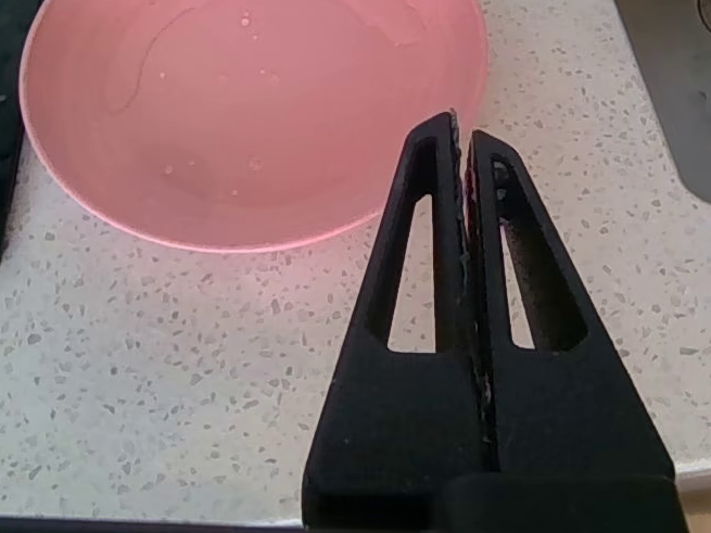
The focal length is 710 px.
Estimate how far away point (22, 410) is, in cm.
25.3
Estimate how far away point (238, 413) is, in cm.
25.2
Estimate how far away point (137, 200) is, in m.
0.276
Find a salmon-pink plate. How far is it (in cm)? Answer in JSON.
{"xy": [257, 34], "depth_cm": 34.2}
